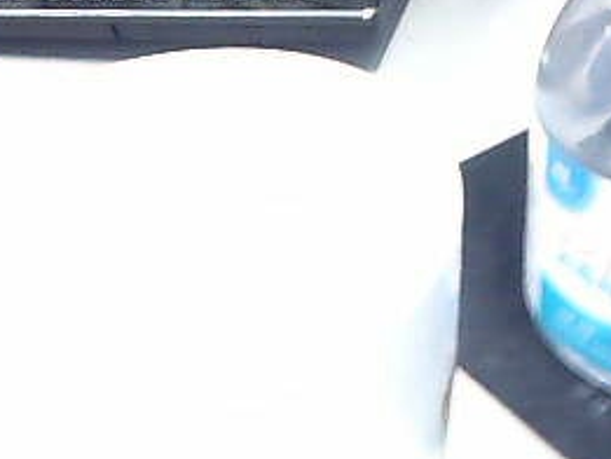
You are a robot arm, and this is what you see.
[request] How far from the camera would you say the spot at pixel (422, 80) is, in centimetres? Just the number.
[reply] 40.0
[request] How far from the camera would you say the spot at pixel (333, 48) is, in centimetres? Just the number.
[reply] 40.0
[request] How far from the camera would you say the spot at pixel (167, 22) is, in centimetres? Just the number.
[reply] 40.9
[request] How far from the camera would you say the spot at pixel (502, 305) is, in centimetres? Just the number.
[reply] 29.9
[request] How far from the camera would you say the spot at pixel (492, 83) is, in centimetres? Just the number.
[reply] 39.4
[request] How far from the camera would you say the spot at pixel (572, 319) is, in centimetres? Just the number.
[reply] 25.8
